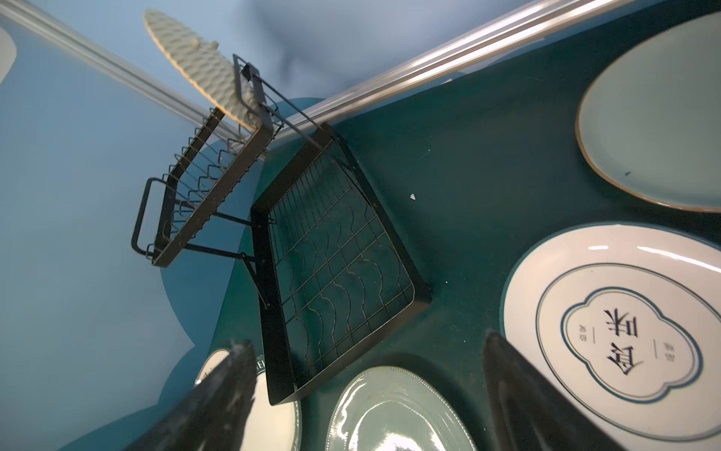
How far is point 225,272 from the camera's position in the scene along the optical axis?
2.474 feet

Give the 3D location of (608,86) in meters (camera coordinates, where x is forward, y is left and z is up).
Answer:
(0.296, -0.288, 0.130)

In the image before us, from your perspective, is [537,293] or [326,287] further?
[326,287]

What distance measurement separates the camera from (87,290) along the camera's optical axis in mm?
546

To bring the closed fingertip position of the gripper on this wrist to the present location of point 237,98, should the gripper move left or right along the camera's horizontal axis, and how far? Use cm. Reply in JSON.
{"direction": "left", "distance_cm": 14.5}

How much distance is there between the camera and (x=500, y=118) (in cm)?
37.8

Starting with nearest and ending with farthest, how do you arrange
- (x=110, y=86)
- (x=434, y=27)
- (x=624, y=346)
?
(x=624, y=346)
(x=434, y=27)
(x=110, y=86)

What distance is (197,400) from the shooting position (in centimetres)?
7.0

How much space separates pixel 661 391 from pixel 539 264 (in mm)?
123

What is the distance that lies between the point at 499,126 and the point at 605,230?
0.604 ft

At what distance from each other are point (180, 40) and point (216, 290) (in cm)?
65.0

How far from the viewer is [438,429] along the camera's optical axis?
11.53 inches

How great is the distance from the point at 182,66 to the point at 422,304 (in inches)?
14.29

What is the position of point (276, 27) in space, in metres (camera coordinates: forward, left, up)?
(0.439, 0.150, 0.288)

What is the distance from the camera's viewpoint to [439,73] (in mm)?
397

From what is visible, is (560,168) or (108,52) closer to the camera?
(560,168)

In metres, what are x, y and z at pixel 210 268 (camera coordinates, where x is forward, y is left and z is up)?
(0.728, 0.439, -0.168)

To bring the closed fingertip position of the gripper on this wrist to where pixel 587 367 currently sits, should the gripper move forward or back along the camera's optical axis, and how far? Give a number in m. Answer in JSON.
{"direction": "forward", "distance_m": 0.148}

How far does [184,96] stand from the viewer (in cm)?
67.1

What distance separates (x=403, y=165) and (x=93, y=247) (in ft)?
2.268

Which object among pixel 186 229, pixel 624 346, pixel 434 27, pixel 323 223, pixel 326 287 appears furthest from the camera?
pixel 323 223

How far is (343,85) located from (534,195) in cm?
39.6

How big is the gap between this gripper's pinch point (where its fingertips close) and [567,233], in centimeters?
28.2

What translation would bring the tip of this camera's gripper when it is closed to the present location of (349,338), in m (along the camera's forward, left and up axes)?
(0.313, 0.021, -0.150)

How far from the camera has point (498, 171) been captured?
0.354 metres

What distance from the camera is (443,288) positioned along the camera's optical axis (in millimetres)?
348

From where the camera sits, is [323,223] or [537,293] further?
[323,223]
